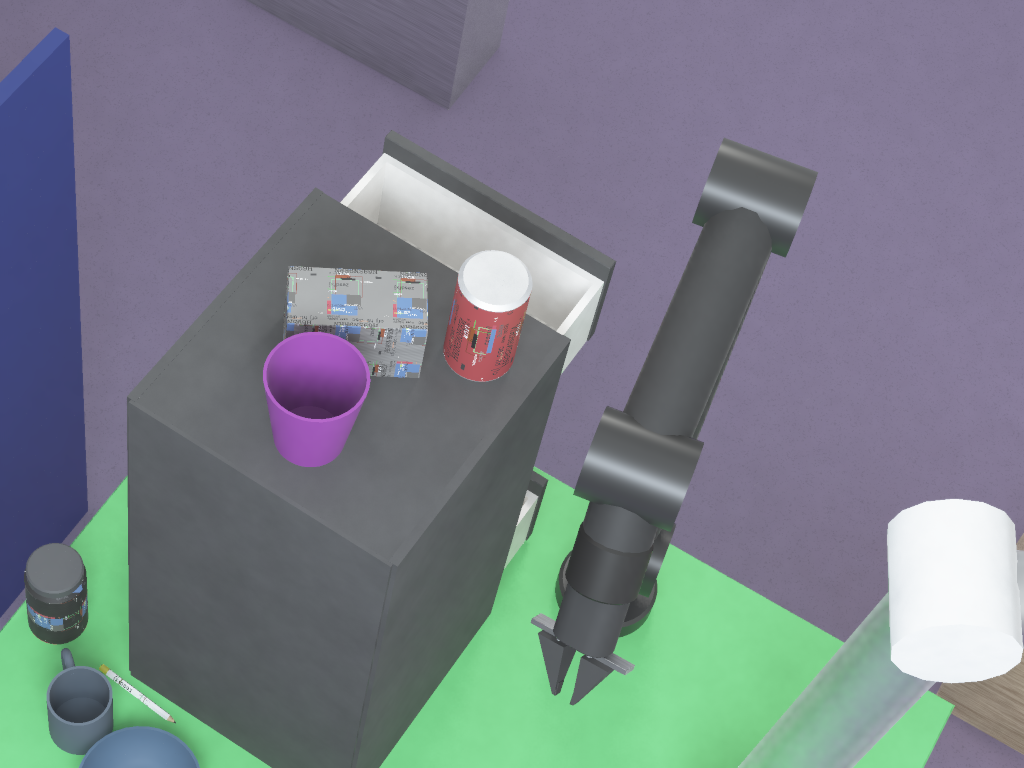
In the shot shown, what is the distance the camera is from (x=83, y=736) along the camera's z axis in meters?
2.35

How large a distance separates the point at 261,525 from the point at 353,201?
358 mm

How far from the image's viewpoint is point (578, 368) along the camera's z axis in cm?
372.8

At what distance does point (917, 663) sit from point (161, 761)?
3.014 feet

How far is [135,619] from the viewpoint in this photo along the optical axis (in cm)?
233.0

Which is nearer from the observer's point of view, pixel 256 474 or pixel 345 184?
pixel 256 474

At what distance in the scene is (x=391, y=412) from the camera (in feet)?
6.60

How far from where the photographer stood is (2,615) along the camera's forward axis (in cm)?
334.3

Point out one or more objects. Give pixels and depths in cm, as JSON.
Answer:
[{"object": "mug", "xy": [79, 706], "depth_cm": 242.0}, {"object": "jar", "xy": [56, 593], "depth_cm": 235.7}]

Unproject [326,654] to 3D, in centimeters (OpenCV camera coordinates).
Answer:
(-17.7, 25.8, 212.9)

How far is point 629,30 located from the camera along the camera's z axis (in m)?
4.15

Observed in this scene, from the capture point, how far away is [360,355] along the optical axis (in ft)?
6.30

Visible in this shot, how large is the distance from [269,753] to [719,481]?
141.1cm

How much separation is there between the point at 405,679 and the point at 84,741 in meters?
0.36

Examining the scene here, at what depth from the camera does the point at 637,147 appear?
13.131ft

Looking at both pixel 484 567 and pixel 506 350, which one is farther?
pixel 484 567

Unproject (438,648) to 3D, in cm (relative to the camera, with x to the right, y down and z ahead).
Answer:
(-7.8, 27.9, 235.8)

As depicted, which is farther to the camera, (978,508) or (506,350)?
(506,350)
